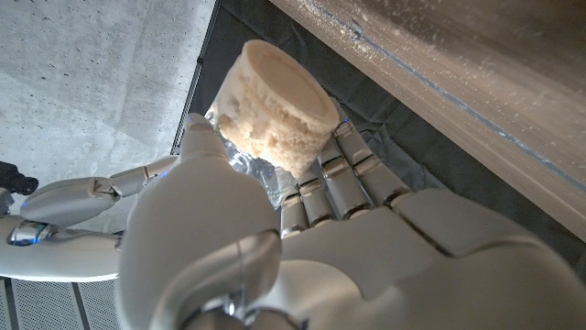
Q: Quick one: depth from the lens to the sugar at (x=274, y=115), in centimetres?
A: 9.6
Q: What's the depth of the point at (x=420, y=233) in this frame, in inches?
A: 2.4
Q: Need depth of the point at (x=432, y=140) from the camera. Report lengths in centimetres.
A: 43.9
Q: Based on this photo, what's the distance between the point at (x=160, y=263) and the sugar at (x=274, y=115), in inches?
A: 2.7
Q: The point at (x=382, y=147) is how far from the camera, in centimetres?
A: 49.3
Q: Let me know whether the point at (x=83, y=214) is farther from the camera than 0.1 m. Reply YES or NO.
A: YES.
